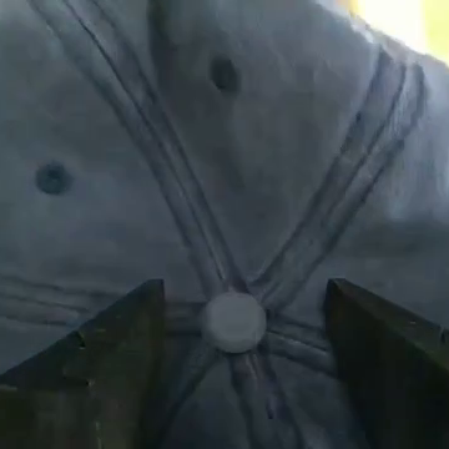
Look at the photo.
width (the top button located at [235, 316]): 1.5 centimetres.
